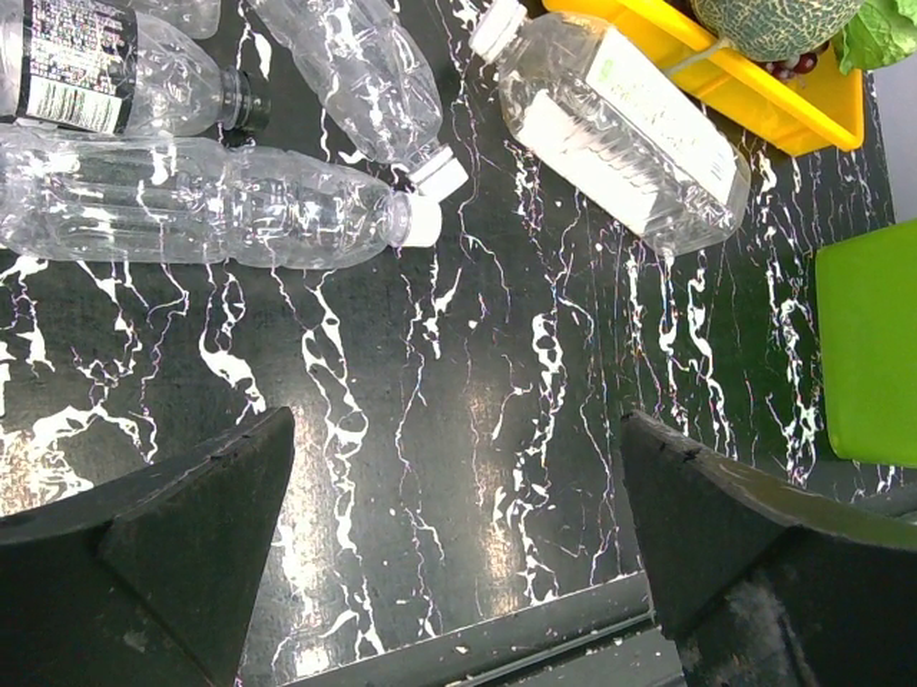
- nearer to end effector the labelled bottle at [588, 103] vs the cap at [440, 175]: the cap
